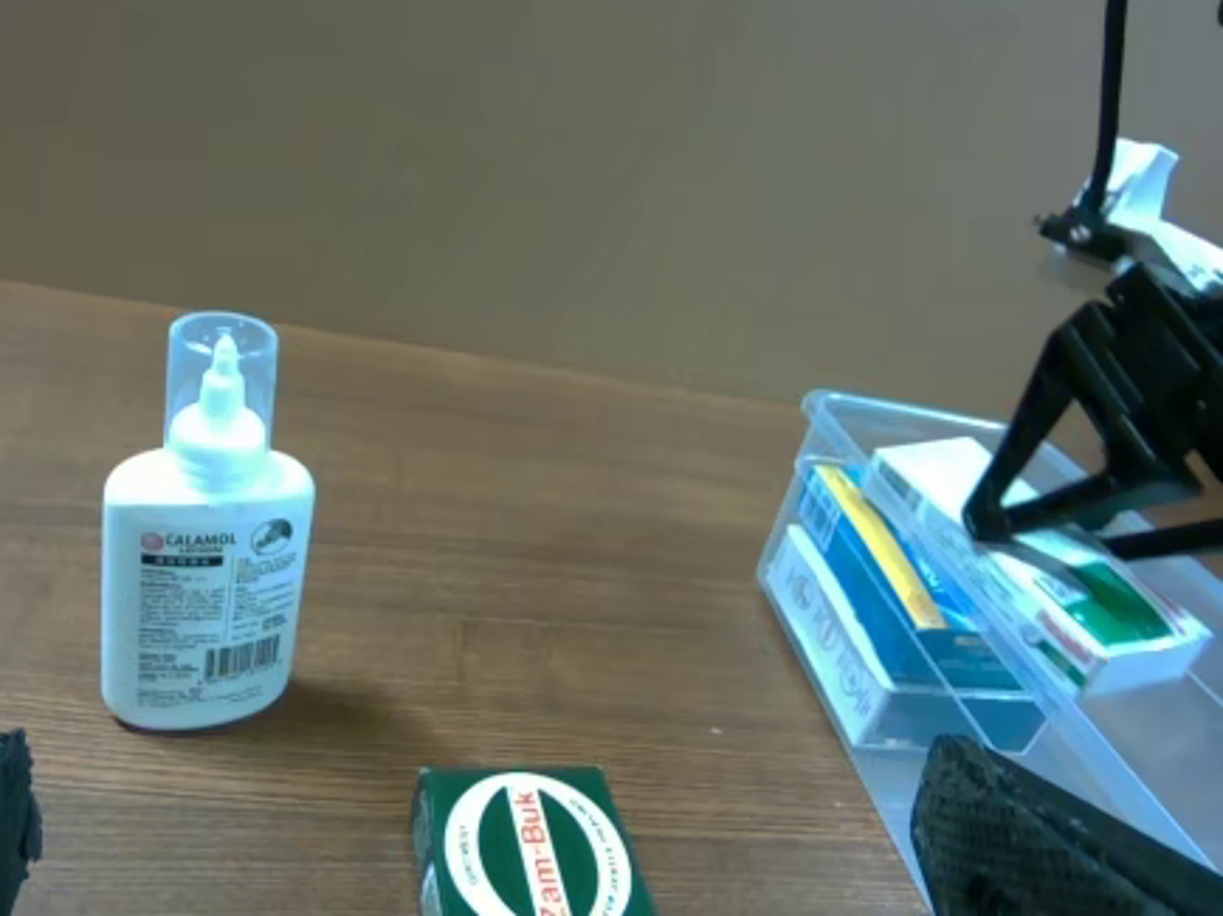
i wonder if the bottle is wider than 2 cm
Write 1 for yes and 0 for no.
1
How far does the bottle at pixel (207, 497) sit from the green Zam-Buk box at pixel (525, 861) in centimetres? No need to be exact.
14 cm
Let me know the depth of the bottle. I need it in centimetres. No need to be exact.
26 cm
